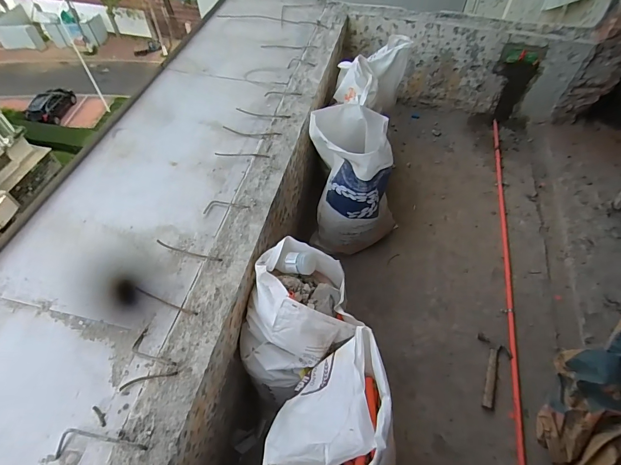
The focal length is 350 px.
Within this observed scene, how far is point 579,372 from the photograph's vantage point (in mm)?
1164

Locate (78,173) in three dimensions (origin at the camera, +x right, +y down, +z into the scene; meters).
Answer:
(-0.793, -0.203, 1.202)

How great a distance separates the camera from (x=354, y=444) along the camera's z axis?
0.707 metres

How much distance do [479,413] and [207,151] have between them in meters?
1.361

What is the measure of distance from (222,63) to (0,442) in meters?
1.517

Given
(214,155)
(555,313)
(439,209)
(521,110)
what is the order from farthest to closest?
(521,110) > (439,209) > (555,313) > (214,155)

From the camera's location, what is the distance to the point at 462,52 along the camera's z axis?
182.6cm

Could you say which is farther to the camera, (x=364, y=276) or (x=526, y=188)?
(x=526, y=188)

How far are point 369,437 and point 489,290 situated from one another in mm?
1072

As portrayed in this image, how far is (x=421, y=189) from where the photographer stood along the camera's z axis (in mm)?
1841

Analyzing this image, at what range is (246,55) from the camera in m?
1.643

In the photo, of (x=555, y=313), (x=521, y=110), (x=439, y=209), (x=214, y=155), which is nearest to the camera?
(x=214, y=155)

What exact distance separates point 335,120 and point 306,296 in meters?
0.651

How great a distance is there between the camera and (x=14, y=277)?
0.966 metres

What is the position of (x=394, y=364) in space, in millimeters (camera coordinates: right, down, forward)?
(331, 517, 1374)

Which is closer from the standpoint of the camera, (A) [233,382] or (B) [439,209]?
(A) [233,382]

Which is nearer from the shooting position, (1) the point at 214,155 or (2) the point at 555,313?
(1) the point at 214,155

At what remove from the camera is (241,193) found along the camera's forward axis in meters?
1.149

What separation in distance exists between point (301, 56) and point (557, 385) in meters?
1.668

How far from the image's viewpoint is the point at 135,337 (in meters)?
0.880

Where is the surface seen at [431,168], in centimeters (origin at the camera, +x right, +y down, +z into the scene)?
(66.0, -35.2, 191.7)

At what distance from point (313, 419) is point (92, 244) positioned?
795 mm

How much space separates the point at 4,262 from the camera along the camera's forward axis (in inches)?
38.93
